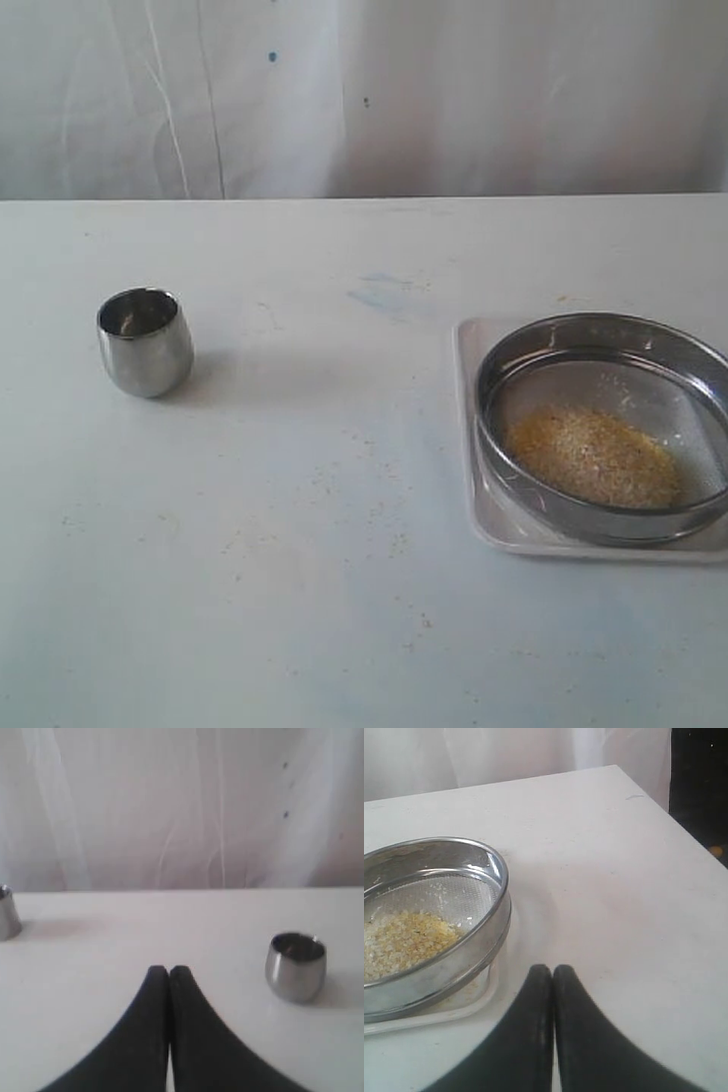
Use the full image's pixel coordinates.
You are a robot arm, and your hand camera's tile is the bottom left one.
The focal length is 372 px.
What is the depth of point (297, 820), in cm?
79.5
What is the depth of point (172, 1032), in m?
0.091
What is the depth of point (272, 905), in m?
0.748
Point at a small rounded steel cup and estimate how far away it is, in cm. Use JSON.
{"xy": [295, 966], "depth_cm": 45.8}
